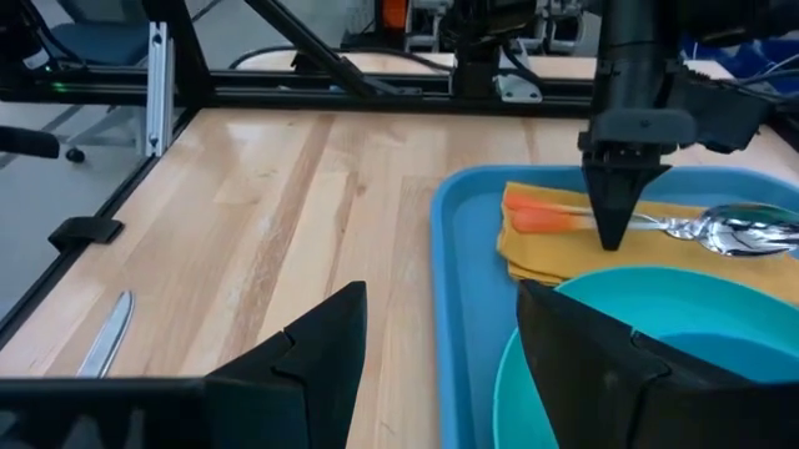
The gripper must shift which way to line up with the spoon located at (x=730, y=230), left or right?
right
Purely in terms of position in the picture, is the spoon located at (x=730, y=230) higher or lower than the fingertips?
higher
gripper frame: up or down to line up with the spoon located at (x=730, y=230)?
down
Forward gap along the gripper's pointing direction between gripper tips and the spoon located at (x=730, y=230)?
~224 millimetres
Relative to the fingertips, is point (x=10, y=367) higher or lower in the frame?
lower
